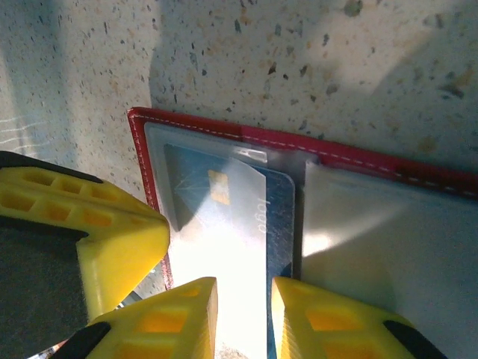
Q1. What's the camera's distance to the gold chip at column 216, row 191? (in centimeters)
A1. 9.9 cm

Q2. Where does the gold chip at column 216, row 191 sit laterally compared with the fingertips? (in centimeters)
A2. left 0.9 cm

Q3. Estimate the vertical offset, in the gripper's frame, from the end-effector axis to the gold chip at column 216, row 191. (in centimeters)
A3. up 2.6 cm

